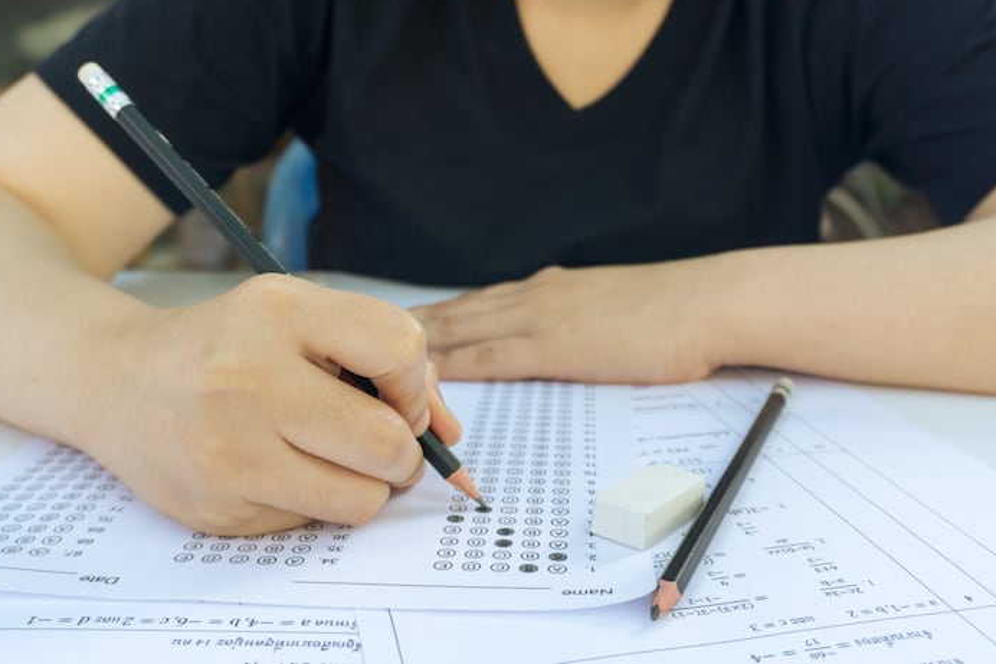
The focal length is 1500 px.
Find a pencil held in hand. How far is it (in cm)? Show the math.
Location: (238, 235)
Opposite edges: (82, 66), (488, 507)
Size in the image = √((488 − 82)² + (507 − 66)²) = 599 px
Physical size ≈ 18.4 cm
Distance = focal length × physical size ÷ size in the image = 1500 × 18.4 ÷ 599 = 46.1 cm
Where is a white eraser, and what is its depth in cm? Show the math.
Location: (646, 504)
Opposite edges: (590, 527), (704, 481)
Size in the image = √((704 − 590)² + (527 − 481)²) = 123 px
Physical size ≈ 3.5 cm
Distance = focal length × physical size ÷ size in the image = 1500 × 3.5 ÷ 123 = 42.7 cm
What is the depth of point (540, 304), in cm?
59.0
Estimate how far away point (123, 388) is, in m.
0.447
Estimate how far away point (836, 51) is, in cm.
68.1
